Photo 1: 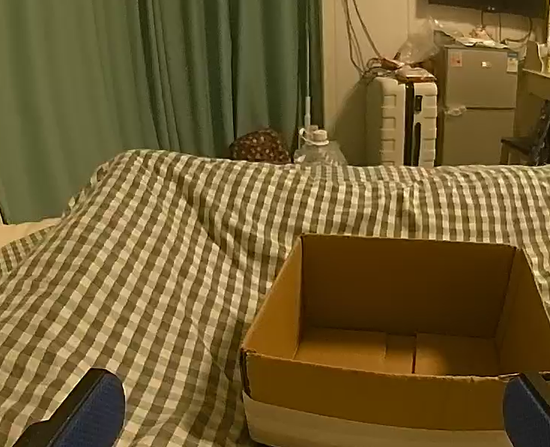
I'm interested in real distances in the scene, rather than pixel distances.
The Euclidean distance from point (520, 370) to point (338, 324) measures 20.1 centimetres.
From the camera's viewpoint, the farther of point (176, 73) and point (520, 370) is point (176, 73).
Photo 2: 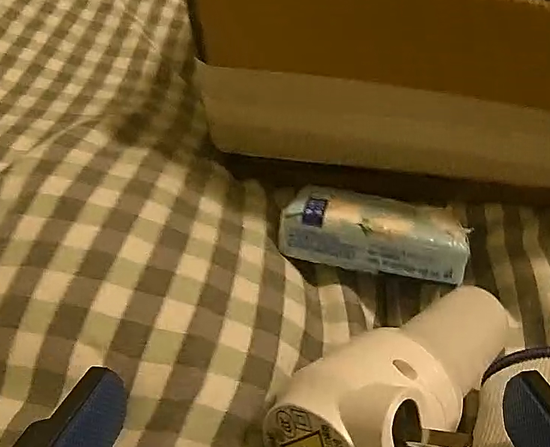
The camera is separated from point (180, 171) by 18.4 centimetres.
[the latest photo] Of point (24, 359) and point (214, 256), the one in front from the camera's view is point (24, 359).
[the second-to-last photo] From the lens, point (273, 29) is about 239.6 centimetres away.
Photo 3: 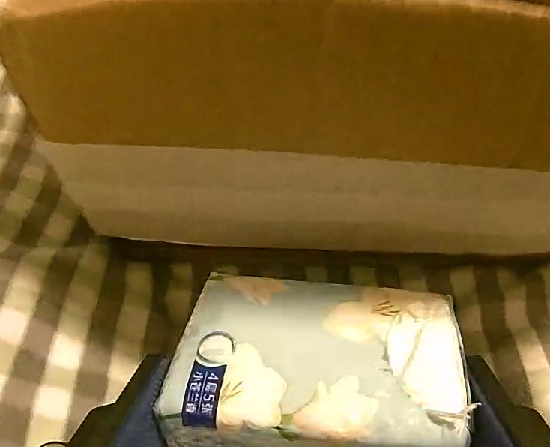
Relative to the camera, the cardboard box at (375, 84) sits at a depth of 8.9 centimetres.
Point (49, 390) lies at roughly 9.4 centimetres from the camera.
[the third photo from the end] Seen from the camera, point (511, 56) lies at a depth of 196.1 centimetres.
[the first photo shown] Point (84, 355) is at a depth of 33.7 centimetres.
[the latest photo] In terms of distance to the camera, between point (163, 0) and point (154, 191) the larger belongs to point (154, 191).
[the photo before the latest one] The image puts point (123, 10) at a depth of 29.2 centimetres.
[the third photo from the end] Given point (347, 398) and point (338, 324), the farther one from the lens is point (338, 324).
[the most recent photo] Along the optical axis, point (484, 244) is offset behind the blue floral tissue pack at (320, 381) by 3.1 centimetres.
